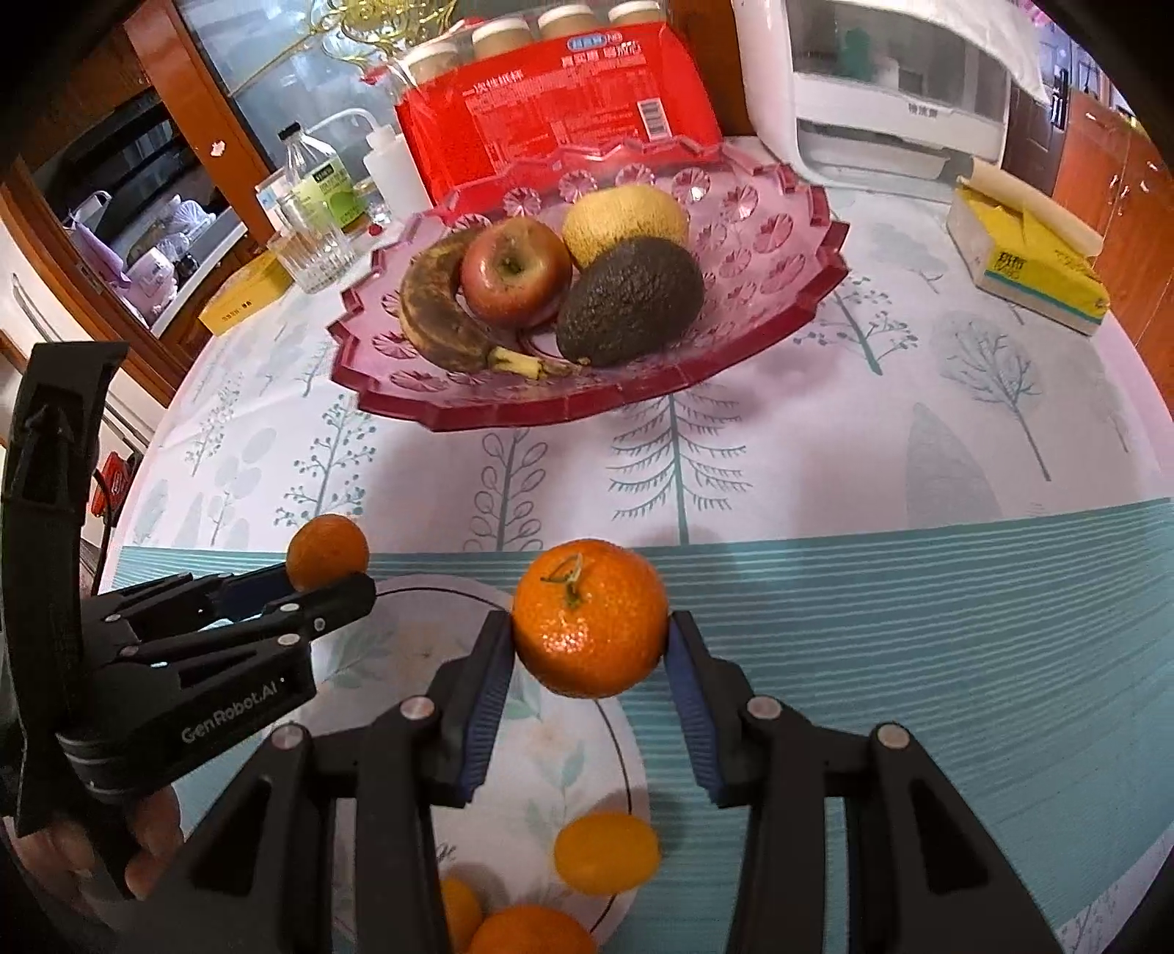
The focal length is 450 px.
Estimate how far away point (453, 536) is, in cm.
20.6
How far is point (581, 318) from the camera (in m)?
0.199
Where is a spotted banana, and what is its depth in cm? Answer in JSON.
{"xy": [434, 316], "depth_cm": 20.3}
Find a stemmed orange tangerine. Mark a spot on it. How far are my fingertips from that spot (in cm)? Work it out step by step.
Where the fingertips would meet: at (592, 628), depth ≈ 12.9 cm
Stemmed orange tangerine: at (589, 618), depth ≈ 10.5 cm
Ahead = object depth - fingertip depth = 10.5 - 12.9 = -2.4 cm
Right of the fingertips ≈ -0.1 cm
Down from the fingertips ≈ -0.9 cm
Straight-line distance = √(ahead² + right² + down²) = √((-2.4)² + (-0.1)² + (-0.9)²) = 2.6 cm
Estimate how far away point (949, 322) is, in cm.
19.8
